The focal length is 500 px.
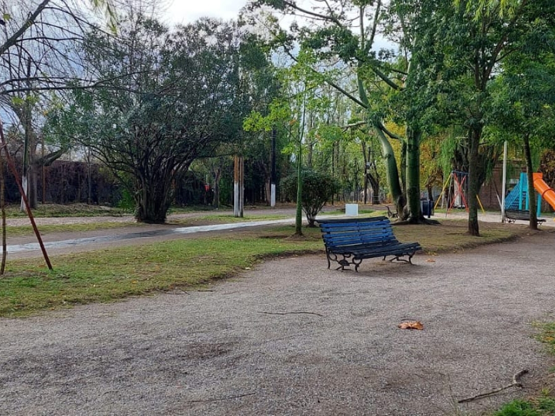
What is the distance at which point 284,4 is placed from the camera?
1961 cm

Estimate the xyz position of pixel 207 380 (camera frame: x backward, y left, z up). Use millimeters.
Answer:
(-3760, 521, -1287)

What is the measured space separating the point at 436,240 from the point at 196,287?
9.09 m

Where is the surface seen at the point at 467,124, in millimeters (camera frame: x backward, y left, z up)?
(-14763, -5621, 2471)

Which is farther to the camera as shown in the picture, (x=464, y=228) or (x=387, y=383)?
(x=464, y=228)

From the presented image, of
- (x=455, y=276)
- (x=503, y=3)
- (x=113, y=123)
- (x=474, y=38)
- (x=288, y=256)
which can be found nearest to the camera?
(x=503, y=3)

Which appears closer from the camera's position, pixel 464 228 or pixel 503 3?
pixel 503 3

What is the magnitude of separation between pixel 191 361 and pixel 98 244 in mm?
9587

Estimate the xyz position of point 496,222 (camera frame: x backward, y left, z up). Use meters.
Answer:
(-23.64, -10.41, -0.68)

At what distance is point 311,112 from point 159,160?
7.51 meters

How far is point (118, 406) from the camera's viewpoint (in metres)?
3.30

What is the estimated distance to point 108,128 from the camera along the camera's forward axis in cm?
1705

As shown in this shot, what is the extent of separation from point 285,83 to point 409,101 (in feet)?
13.5

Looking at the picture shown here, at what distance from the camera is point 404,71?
2151cm

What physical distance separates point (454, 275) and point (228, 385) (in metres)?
6.17

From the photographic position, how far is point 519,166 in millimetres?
40236

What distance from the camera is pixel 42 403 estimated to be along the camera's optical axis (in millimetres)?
3349

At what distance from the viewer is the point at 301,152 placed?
570 inches

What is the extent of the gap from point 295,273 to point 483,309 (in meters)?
3.57

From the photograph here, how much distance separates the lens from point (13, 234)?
14.9 metres

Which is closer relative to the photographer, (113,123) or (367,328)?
(367,328)

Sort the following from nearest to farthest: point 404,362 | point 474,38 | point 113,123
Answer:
point 404,362
point 474,38
point 113,123

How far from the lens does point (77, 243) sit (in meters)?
13.2
